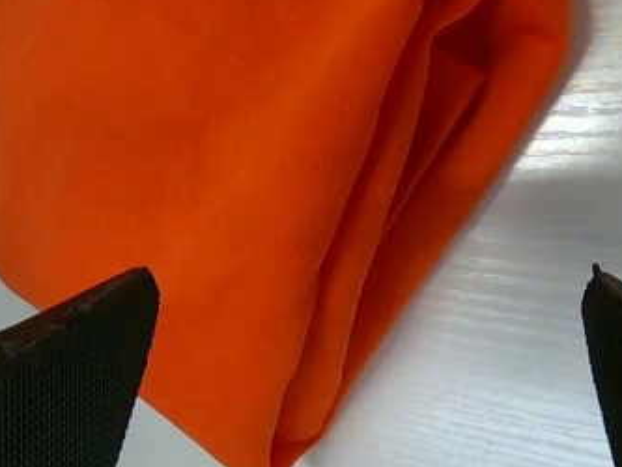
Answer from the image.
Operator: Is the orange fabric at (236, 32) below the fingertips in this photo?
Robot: No.
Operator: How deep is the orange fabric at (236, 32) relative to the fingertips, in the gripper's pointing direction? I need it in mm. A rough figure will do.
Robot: ~72 mm.
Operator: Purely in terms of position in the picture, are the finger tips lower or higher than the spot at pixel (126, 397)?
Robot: Higher.
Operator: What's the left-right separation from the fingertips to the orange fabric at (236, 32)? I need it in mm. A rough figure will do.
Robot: Left 36 mm.
